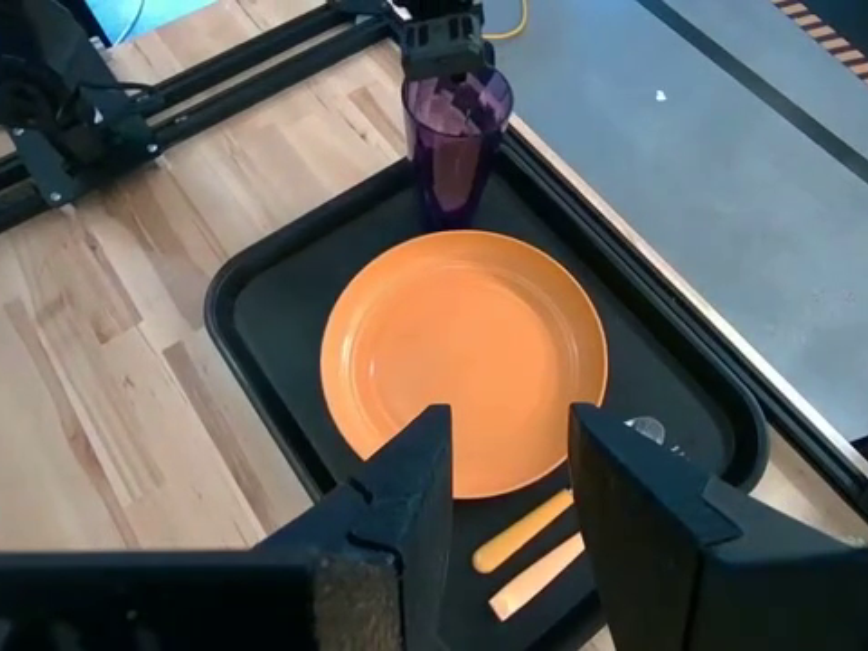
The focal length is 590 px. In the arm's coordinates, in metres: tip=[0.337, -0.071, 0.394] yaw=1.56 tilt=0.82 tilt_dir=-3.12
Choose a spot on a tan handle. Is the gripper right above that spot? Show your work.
Tan handle: pixel (500, 548)
Going straight down, the gripper lands at: (488, 571)
Error right in the picture ≈ 0.010 m
Error up in the picture ≈ 0.017 m
Picture right, in the arm's axes = (cos(yaw), sin(yaw)) = (cos(1.56), sin(1.56)) = (0.011, 1.000)
Picture up, in the arm's axes = (-sin(yaw), cos(yaw)) = (-1.000, 0.011)
Move = error right × picture right + error up × picture up = 0.010 × (0.011, 1.000) + 0.017 × (-1.000, 0.011) = (-0.017, 0.010) m
Goal = tip + move = (0.337, -0.071) + (-0.017, 0.010) = (0.320, -0.061) m
Distance to move = √((-0.017)² + 0.010²) = 0.01972 m
Lined up (within 0.02 m)? 0.01972 < 0.02, so yes
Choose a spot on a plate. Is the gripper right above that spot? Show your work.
Plate: pixel (463, 328)
Going straight down, the gripper lands at: (488, 571)
Error right in the picture ≈ -0.019 m
Error up in the picture ≈ 0.213 m
Picture right, in the arm's axes = (cos(yaw), sin(yaw)) = (cos(1.56), sin(1.56)) = (0.011, 1.000)
Picture up, in the arm's axes = (-sin(yaw), cos(yaw)) = (-1.000, 0.011)
Move = error right × picture right + error up × picture up = -0.019 × (0.011, 1.000) + 0.213 × (-1.000, 0.011) = (-0.213, -0.017) m
Goal = tip + move = (0.337, -0.071) + (-0.213, -0.017) = (0.124, -0.088) m
Distance to move = √((-0.213)² + (-0.017)²) = 0.214 m
Lined up (within 0.02 m)? 0.214 ≥ 0.02, so no
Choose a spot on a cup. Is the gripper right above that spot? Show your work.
Cup: pixel (460, 105)
Going straight down, the gripper lands at: (488, 571)
Error right in the picture ≈ -0.020 m
Error up in the picture ≈ 0.357 m
Picture right, in the arm's axes = (cos(yaw), sin(yaw)) = (cos(1.56), sin(1.56)) = (0.011, 1.000)
Picture up, in the arm's axes = (-sin(yaw), cos(yaw)) = (-1.000, 0.011)
Move = error right × picture right + error up × picture up = -0.020 × (0.011, 1.000) + 0.357 × (-1.000, 0.011) = (-0.357, -0.016) m
Goal = tip + move = (0.337, -0.071) + (-0.357, -0.016) = (-0.020, -0.087) m
Distance to move = √((-0.357)² + (-0.016)²) = 0.357 m
Lined up (within 0.02 m)? 0.357 ≥ 0.02, so no
